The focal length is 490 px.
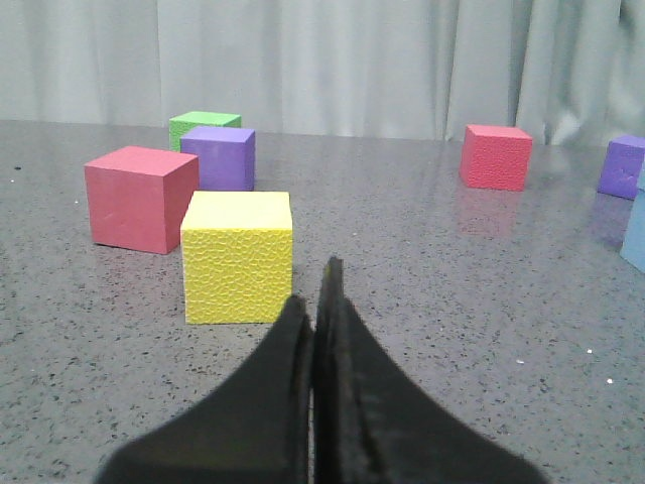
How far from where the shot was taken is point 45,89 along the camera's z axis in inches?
29.44

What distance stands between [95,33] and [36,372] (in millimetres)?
622

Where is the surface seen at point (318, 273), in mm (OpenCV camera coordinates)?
(-3, 38, 345)

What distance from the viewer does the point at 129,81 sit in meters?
0.744

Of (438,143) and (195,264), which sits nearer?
(195,264)

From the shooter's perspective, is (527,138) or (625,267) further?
(527,138)

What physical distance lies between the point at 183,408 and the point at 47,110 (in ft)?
2.265

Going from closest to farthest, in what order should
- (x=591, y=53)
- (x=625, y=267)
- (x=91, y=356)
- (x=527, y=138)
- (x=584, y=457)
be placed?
1. (x=584, y=457)
2. (x=91, y=356)
3. (x=625, y=267)
4. (x=527, y=138)
5. (x=591, y=53)

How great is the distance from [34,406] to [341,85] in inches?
24.47

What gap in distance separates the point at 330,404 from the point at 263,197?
0.234 m

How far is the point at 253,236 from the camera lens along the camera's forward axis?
26.5 centimetres

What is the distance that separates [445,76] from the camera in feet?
2.470

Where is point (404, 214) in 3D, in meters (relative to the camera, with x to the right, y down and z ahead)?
(0.076, -0.005, 0.464)

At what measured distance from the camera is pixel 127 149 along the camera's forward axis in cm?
38.8

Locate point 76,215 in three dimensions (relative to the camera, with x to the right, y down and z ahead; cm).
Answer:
(-20.9, -0.4, 42.1)

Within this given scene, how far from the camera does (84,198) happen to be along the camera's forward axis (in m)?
0.460

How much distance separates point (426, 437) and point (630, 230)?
0.397 m

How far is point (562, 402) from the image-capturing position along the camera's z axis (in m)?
0.238

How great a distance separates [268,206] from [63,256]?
16.3cm

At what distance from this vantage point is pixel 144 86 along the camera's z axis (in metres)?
0.747

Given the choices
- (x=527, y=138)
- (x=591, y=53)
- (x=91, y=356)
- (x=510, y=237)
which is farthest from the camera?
(x=591, y=53)

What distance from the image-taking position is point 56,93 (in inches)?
29.52
